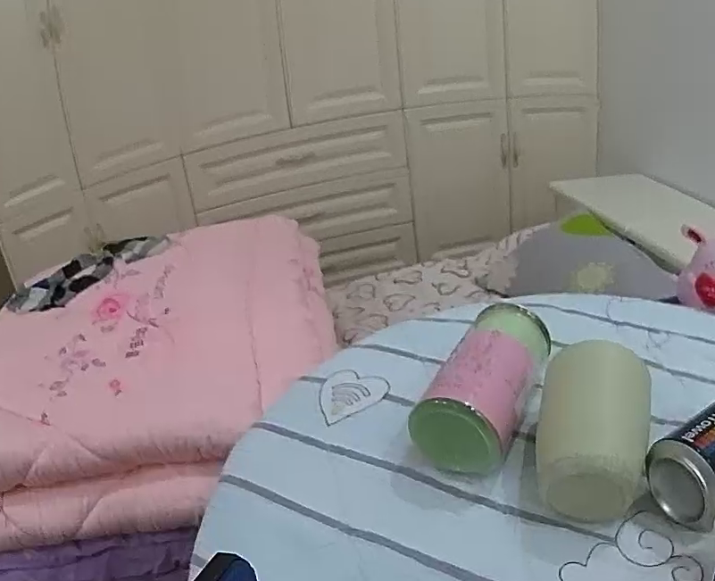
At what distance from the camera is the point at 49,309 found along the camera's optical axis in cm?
124.3

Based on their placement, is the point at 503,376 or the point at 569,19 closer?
the point at 503,376

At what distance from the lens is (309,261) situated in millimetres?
1446

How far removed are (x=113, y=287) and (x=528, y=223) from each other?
1.599 meters

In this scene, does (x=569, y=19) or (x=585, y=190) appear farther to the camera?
(x=569, y=19)

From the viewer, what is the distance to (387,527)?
326 millimetres

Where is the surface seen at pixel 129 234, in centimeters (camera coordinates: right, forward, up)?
(-84.8, 191.8, 23.5)

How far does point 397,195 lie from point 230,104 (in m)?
0.706

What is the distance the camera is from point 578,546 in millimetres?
281

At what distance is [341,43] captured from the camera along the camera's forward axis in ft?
5.905

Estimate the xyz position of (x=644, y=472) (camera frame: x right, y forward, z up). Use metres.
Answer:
(0.175, 0.290, -0.109)

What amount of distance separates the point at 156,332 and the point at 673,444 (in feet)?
3.074

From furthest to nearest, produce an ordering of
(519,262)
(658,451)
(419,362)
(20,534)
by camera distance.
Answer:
(519,262) > (20,534) > (419,362) > (658,451)

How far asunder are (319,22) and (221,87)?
0.389 meters

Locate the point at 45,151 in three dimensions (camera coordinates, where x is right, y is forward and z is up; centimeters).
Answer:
(-115.4, 174.0, 55.0)

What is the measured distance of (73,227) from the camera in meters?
1.860

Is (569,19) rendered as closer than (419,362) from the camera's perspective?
No

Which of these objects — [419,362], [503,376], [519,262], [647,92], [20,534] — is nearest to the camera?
[503,376]

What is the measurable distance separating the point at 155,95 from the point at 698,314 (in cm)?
180.8

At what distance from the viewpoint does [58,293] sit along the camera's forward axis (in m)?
1.297

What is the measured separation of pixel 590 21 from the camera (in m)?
1.857

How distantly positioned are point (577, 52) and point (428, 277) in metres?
1.138

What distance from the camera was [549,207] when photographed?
2.156m
